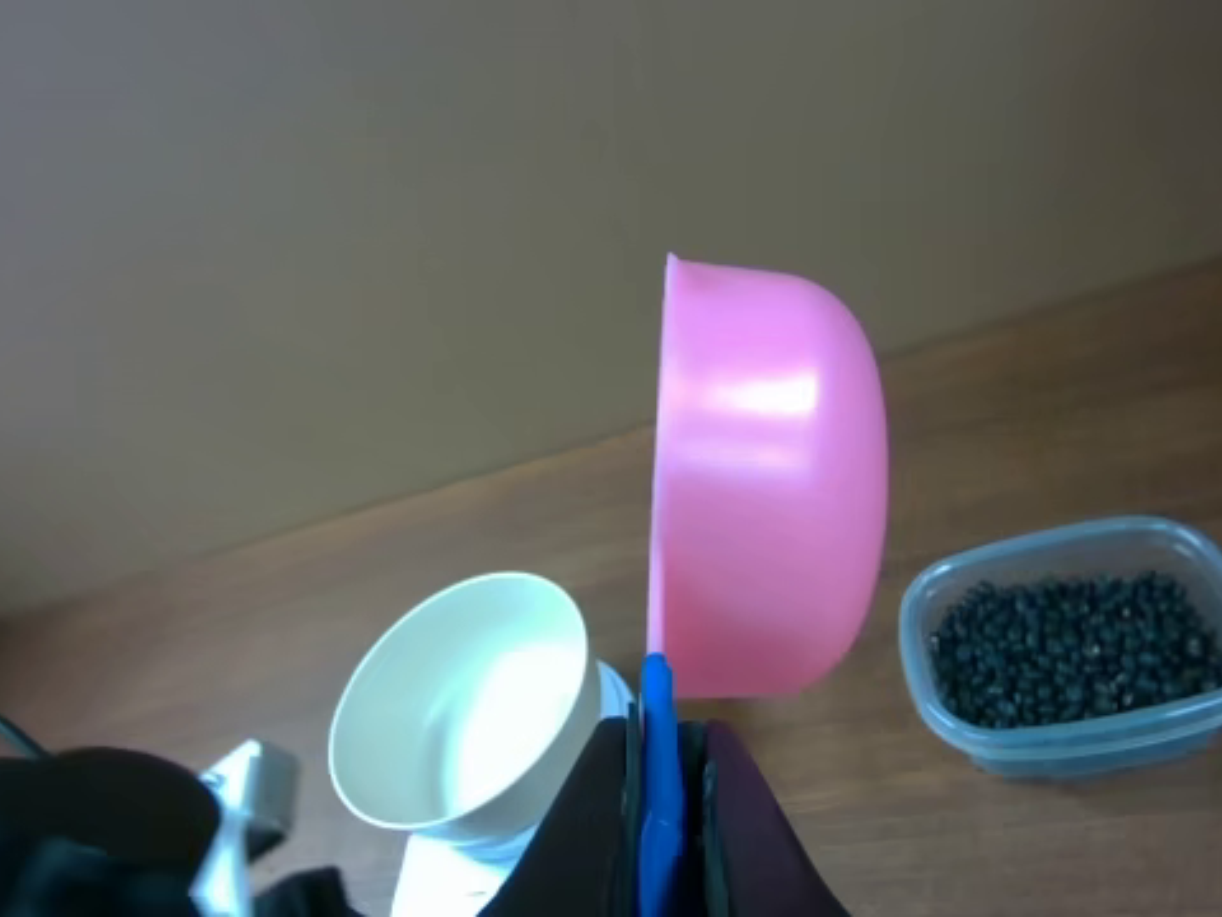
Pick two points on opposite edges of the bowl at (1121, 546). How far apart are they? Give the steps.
Actual span ≈ 12.1 cm
Edges: (1064, 529), (1113, 771)
Apparent span = √((1113 − 1064)² + (771 − 529)²) = 247 px
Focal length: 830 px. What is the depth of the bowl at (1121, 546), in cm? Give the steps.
Depth = focal length × actual span ÷ apparent span = 830 × 12.1 ÷ 247 = 40.7 cm
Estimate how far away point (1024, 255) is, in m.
0.652
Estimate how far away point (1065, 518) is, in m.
0.532
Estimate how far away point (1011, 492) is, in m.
0.563
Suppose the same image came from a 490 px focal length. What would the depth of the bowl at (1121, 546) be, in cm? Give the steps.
Depth = focal length × actual span ÷ apparent span = 490 × 12.1 ÷ 247 = 24.0 cm
